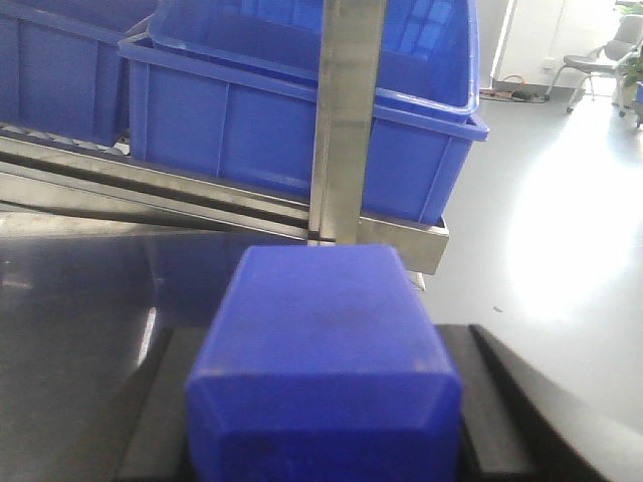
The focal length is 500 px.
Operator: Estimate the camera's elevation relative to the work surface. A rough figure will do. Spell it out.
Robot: three hundred three millimetres
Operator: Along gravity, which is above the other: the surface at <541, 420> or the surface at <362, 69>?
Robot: the surface at <541, 420>
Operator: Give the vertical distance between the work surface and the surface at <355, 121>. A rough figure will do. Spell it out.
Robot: one hundred fifty-two millimetres
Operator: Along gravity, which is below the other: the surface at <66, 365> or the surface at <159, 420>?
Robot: the surface at <66, 365>
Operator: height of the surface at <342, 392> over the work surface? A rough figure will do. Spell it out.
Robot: two hundred forty-nine millimetres
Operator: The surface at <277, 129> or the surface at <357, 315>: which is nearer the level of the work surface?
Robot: the surface at <277, 129>
